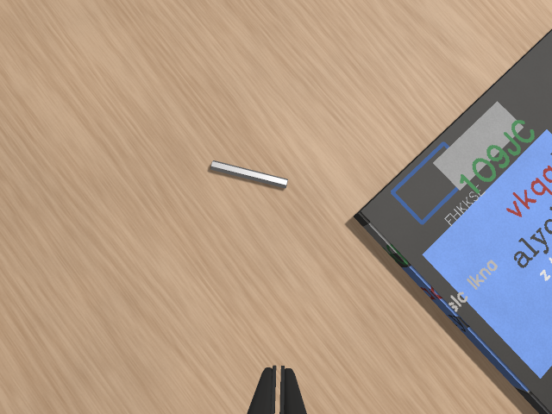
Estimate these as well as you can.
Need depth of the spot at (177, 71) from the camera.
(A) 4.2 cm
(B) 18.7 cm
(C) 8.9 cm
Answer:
B
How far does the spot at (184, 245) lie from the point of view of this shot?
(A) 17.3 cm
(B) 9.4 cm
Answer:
A
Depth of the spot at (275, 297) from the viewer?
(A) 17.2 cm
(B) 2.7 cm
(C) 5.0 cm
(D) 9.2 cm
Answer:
A
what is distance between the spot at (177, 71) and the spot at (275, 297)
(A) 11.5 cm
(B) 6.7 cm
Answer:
A
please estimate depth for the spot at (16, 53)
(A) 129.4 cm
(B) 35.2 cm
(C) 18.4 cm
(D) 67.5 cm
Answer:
C
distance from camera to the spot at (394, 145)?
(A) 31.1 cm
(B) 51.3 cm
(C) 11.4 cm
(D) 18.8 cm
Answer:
D
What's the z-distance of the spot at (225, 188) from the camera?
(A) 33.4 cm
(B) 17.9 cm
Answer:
B
